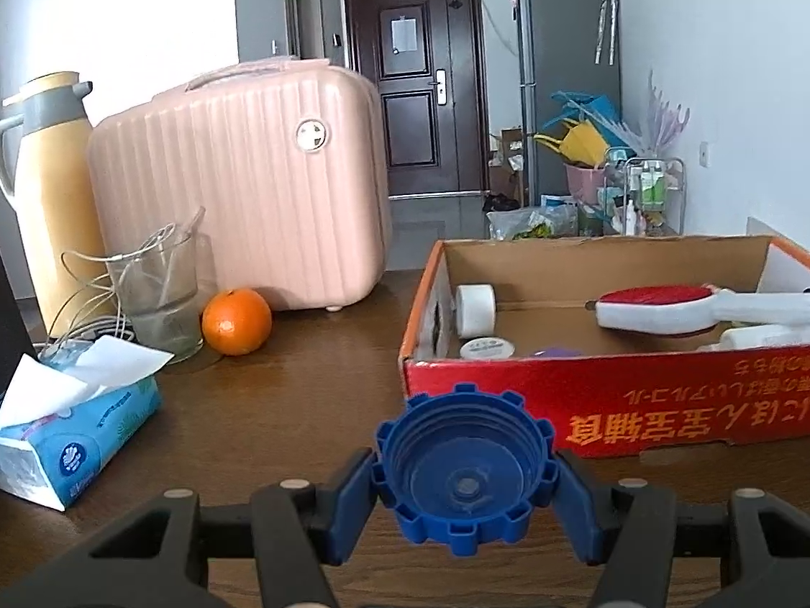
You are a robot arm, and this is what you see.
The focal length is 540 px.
Starting your eye at the tissue pack in the image and moving it to the blue screw cap at (x=462, y=470), does your gaze move left or right?
Answer:
Right.
If a divider is placed between the tissue pack and the blue screw cap at (x=462, y=470), on which side of it in the image does the blue screw cap at (x=462, y=470) end up, right or left?
Answer:
Right.
If both were identical tools, which would look larger to this wrist camera, the tissue pack or the white roll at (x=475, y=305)?
Answer:
The tissue pack.
In image coordinates where y increases downward, which object has the bigger y value: the white roll or the tissue pack?
Answer:
The tissue pack.
Moving the white roll and the blue screw cap at (x=462, y=470) only sideways so that one eclipses the other as seen from the camera, which gets eclipsed, the blue screw cap at (x=462, y=470) or the white roll?
Answer:
The white roll.
